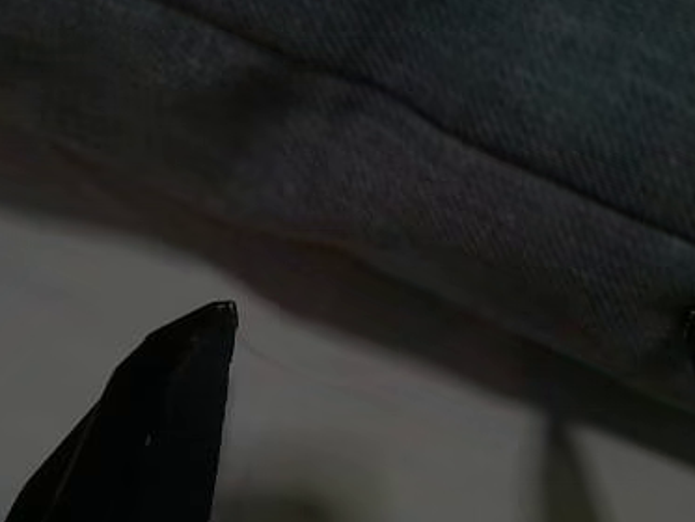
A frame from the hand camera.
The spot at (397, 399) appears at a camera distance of 16.1 cm.
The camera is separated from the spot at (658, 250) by 9.2 cm.
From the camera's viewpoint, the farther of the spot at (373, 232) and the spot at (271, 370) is the spot at (271, 370).
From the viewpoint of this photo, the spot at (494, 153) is 9.2 cm away.
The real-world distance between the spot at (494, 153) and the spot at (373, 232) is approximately 2.5 cm.
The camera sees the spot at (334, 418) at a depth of 15.8 cm.
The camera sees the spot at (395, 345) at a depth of 16.7 cm.
